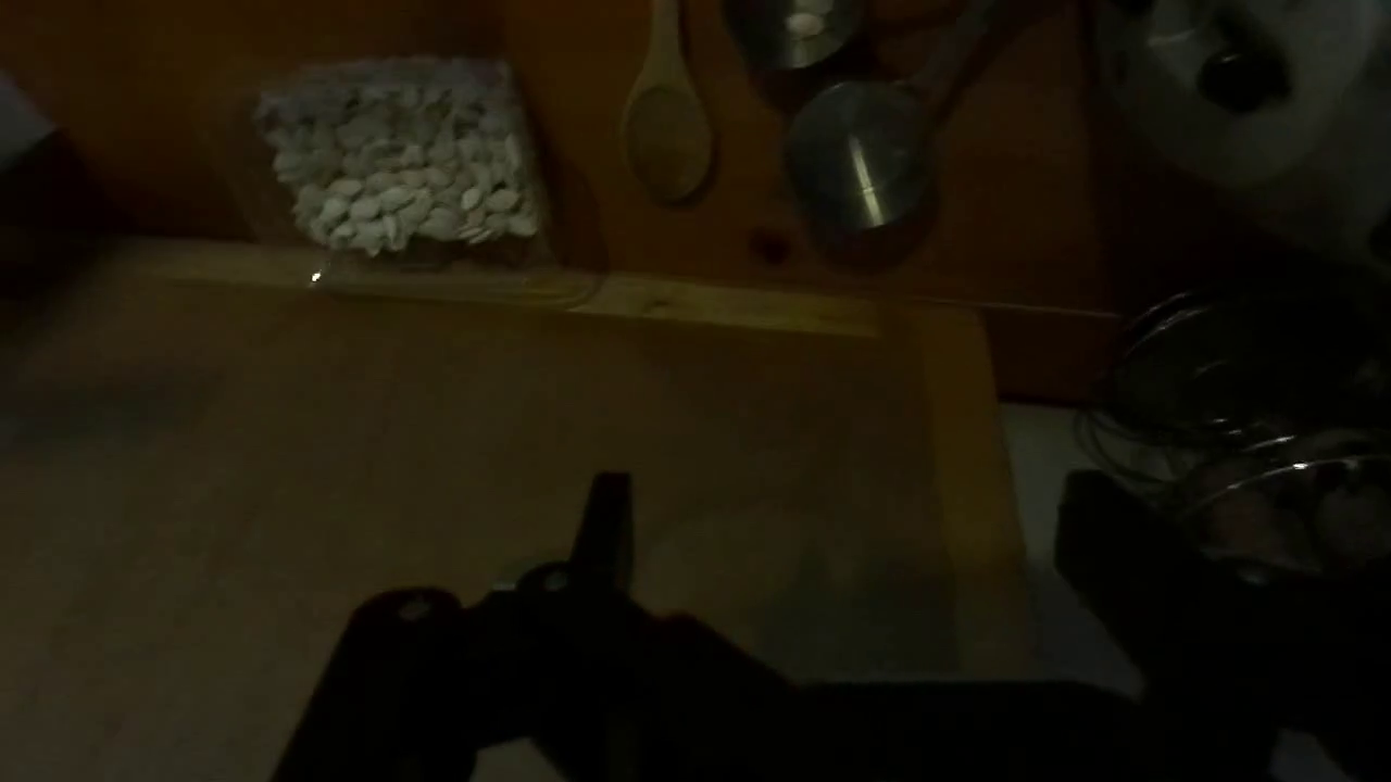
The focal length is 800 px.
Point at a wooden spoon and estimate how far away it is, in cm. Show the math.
Location: (666, 125)
Edge pixels: (625, 107), (698, 97)
Size in the image = sqrt((698 - 625)^2 + (107 - 97)^2) = 74 px
Actual size: about 4.4 cm
Distance from the camera = focal length * actual size / size in the image = 800 * 4.4 / 74 = 47.6 cm
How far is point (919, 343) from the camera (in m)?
0.49
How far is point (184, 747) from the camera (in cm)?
33.8
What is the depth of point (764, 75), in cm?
44.9
